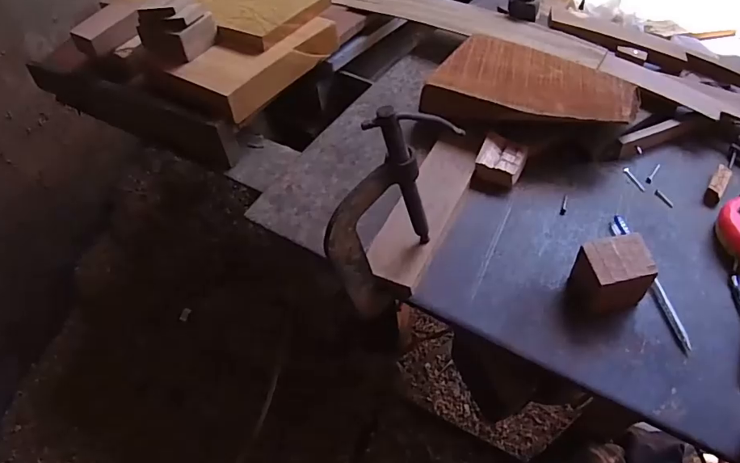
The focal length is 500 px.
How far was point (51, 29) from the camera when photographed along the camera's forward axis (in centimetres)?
81.8

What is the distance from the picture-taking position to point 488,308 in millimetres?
372

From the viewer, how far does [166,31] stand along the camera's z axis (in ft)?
1.559

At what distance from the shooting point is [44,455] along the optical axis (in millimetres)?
890

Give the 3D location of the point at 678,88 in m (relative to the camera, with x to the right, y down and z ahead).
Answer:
(0.332, -0.169, 0.457)

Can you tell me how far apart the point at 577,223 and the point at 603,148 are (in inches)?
3.78

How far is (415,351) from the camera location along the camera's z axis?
1087 millimetres

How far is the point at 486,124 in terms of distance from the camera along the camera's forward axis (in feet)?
1.437

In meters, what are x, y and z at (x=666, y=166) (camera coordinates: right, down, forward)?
(0.298, -0.074, 0.441)

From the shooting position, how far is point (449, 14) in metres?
0.566

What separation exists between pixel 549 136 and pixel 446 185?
4.49 inches

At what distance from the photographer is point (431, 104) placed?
45.8cm

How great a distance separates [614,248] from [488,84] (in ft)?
0.641

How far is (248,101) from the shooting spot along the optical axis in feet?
1.540

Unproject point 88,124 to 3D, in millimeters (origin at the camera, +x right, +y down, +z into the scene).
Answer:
(-633, -253, 970)

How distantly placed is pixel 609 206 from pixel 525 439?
2.565ft

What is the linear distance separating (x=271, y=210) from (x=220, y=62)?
172 mm
